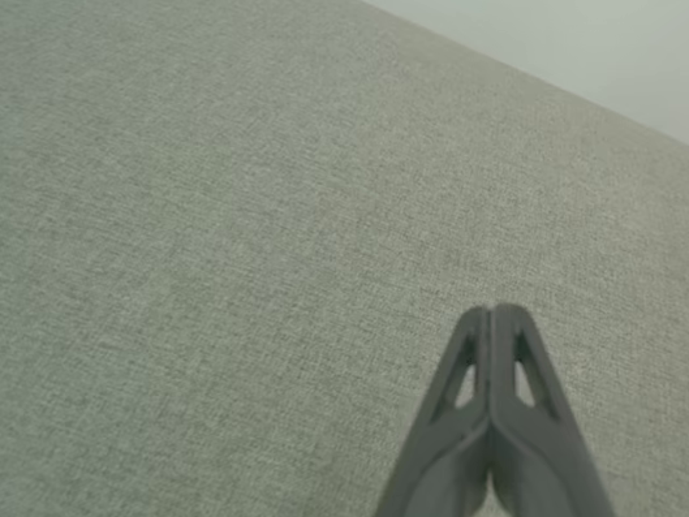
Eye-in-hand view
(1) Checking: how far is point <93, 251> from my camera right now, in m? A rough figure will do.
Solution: 0.21 meters
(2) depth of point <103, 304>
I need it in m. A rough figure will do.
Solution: 0.20 meters
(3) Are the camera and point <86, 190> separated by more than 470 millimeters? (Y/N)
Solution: N
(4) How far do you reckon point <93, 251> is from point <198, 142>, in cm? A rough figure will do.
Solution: 7 centimeters
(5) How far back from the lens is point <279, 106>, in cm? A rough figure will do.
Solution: 29 centimeters
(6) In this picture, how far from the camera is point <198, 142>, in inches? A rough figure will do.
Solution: 10 inches
